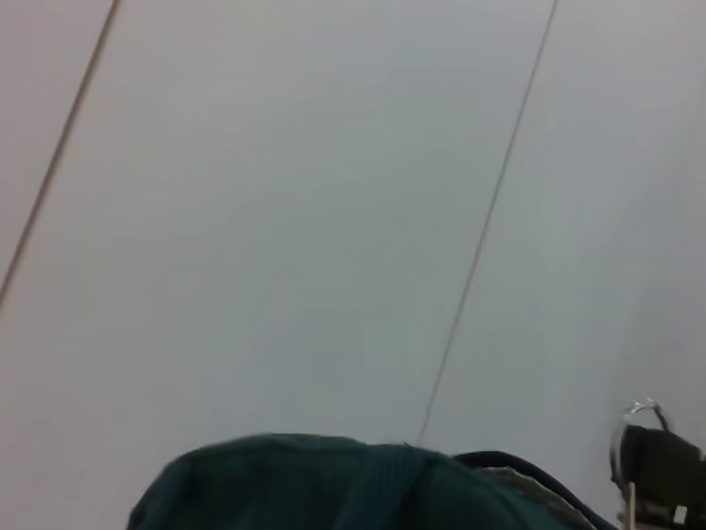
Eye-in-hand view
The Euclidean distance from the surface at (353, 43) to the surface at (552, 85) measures 239 mm.
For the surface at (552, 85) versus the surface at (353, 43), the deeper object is the surface at (552, 85).
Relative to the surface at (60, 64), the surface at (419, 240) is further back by 215 mm.
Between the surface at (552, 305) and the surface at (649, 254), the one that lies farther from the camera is the surface at (649, 254).
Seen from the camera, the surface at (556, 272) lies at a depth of 801 mm.
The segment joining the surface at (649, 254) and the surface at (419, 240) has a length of 382 mm.
